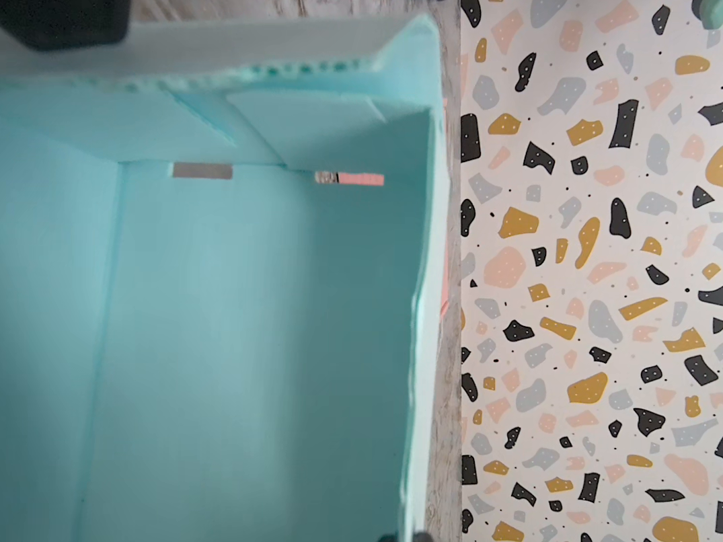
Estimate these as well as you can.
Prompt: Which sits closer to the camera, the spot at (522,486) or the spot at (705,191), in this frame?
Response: The spot at (705,191)

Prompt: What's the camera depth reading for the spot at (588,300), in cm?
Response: Around 60.2 cm

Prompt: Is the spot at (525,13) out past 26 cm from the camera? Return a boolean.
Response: True

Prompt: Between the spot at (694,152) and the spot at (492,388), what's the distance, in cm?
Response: Around 40.0 cm

